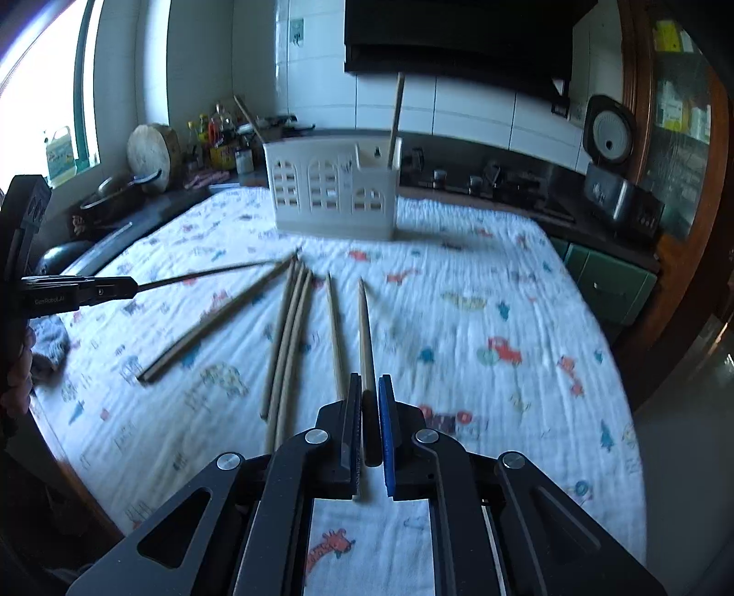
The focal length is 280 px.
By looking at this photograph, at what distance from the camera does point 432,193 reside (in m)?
0.666

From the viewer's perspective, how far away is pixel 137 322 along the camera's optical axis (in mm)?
256

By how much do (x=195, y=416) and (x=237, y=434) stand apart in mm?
42

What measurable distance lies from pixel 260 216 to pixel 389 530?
1.708 ft

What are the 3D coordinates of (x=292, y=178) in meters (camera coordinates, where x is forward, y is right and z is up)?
(0.360, -0.104, 0.190)

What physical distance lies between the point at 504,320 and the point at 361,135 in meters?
1.103

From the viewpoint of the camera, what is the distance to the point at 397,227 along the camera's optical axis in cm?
43.8

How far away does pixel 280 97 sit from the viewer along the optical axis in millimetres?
994

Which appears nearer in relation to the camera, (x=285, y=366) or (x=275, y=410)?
(x=275, y=410)

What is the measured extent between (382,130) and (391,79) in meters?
0.245

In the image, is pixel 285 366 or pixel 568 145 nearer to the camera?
pixel 285 366

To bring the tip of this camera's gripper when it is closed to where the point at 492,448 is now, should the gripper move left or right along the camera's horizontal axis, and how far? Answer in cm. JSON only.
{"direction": "right", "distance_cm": 8.7}

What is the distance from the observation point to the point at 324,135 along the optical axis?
3.497 feet

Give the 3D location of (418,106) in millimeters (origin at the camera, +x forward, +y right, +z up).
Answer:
(920, 214, 845)

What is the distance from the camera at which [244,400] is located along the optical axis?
19.5 cm

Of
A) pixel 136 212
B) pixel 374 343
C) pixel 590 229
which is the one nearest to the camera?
pixel 374 343

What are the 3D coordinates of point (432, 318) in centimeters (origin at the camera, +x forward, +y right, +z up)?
(27.0, 6.5, -0.7)

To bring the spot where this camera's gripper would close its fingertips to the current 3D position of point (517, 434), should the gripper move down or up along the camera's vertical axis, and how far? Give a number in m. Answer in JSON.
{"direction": "down", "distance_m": 0.054}

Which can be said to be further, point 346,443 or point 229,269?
point 229,269

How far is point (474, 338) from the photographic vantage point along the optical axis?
0.823 ft

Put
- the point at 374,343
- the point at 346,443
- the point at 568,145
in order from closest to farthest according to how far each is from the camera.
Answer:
1. the point at 346,443
2. the point at 374,343
3. the point at 568,145

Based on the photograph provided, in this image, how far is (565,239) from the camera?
0.615 metres

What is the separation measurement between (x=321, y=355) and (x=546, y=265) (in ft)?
1.201

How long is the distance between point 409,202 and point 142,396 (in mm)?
543

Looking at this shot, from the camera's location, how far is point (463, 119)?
907mm

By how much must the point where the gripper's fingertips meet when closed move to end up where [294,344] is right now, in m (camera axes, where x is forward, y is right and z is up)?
(0.106, -0.062, 0.009)

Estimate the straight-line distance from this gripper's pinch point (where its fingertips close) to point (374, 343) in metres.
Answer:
0.116
